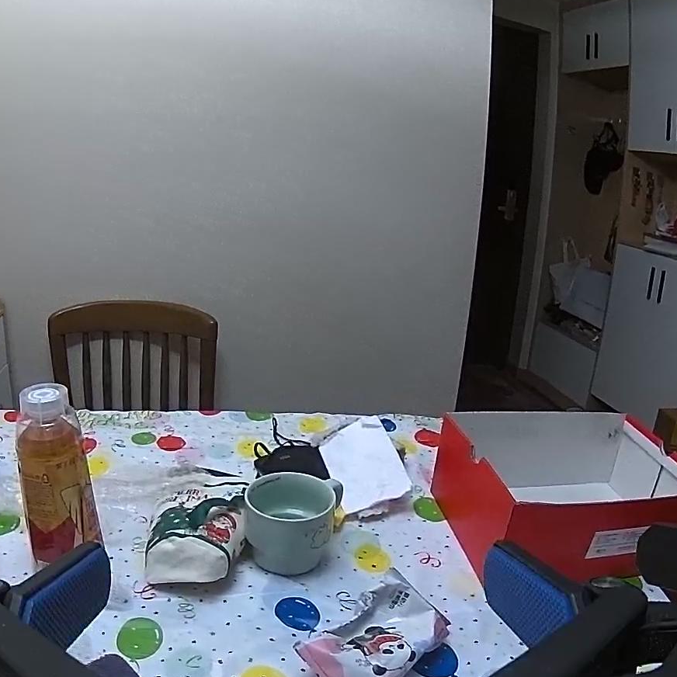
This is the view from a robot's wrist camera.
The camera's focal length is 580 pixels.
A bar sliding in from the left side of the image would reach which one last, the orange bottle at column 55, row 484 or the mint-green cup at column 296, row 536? The mint-green cup
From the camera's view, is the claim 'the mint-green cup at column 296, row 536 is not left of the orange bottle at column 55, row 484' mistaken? No
